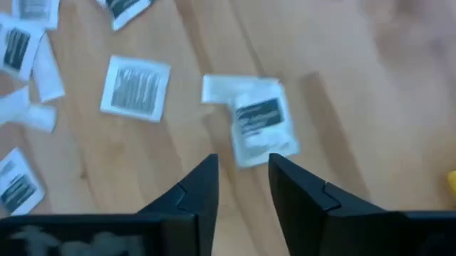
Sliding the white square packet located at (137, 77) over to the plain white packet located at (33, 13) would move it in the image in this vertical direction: up.
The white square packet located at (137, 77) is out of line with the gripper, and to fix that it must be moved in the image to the right.
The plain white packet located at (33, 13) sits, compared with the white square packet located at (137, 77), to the left in the photo.
